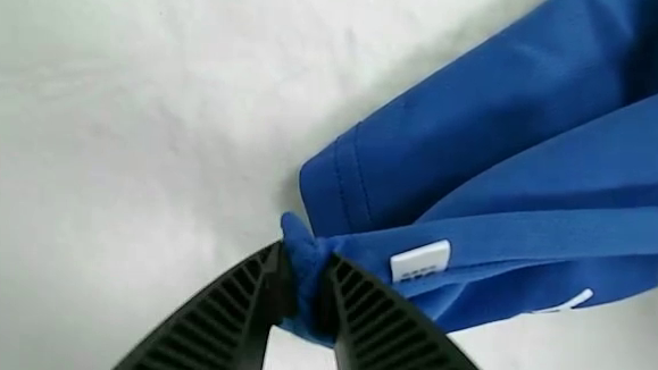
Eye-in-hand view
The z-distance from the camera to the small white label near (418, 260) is 140 mm.
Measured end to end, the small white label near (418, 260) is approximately 17 mm.
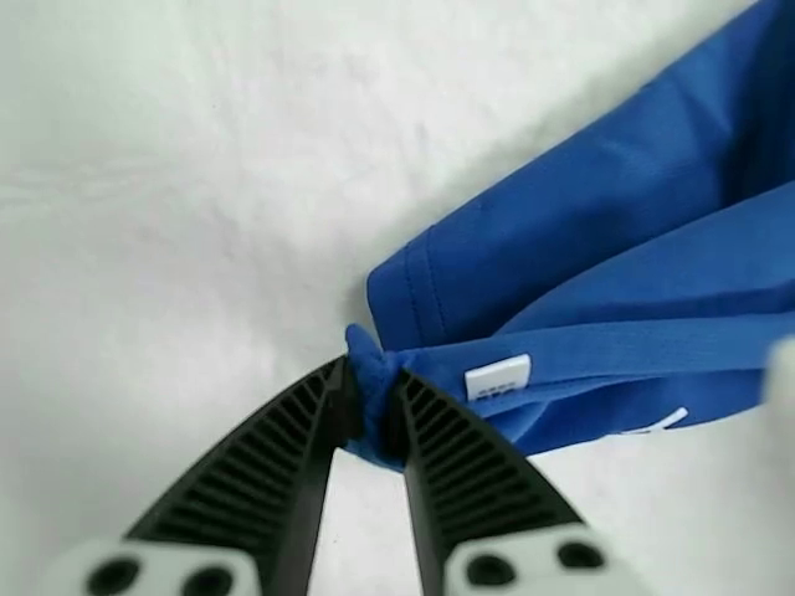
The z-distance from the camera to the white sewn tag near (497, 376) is 141 mm.
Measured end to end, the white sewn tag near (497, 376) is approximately 17 mm.
